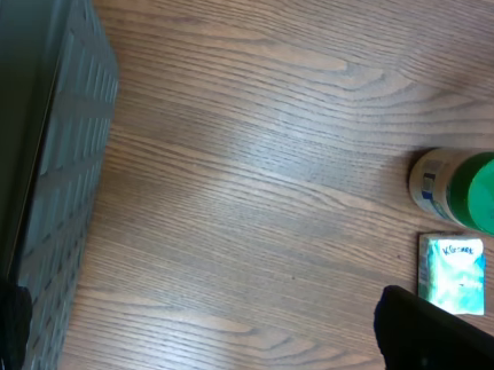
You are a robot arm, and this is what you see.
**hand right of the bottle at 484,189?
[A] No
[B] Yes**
[A]

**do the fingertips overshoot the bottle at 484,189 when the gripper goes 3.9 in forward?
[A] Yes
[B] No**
[B]

